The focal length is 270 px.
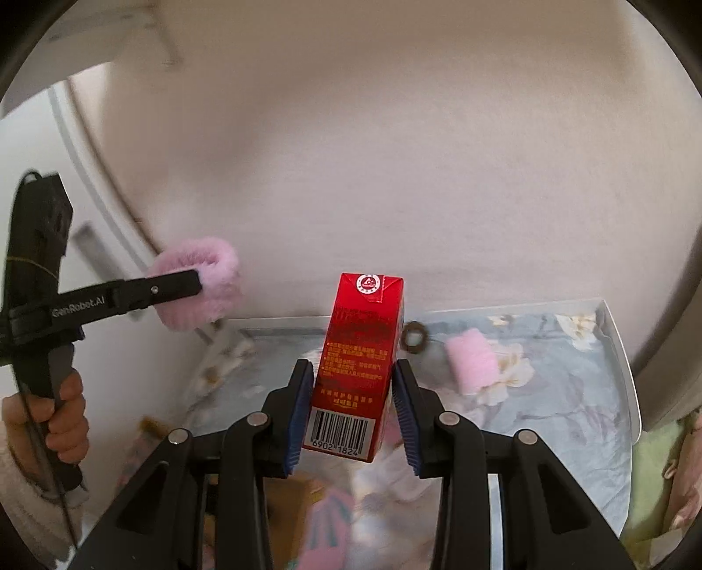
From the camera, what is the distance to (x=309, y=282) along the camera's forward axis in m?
0.383

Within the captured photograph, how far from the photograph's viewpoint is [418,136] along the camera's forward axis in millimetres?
198

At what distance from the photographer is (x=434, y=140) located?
0.642 ft

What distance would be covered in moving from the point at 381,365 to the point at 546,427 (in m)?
0.260

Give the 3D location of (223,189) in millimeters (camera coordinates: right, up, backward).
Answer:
(-161, 134, -311)

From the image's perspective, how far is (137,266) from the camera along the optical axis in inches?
15.32

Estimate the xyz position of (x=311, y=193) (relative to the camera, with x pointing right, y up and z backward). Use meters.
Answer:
(-0.040, 0.111, -0.291)

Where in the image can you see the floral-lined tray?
[611, 339]

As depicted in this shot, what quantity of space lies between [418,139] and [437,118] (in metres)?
0.027

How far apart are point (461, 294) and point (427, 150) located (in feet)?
0.628

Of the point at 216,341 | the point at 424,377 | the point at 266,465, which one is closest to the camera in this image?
the point at 266,465

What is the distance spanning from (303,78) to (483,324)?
0.359 meters

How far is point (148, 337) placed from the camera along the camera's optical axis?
15.29 inches

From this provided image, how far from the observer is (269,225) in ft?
1.109

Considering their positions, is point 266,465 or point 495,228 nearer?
point 266,465

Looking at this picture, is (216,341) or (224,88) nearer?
(224,88)

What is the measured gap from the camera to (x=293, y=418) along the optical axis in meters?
0.078

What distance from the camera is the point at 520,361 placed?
279mm

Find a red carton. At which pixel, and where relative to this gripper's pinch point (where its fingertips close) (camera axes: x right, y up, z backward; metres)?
(358, 364), offset (0.004, 0.007, 0.022)
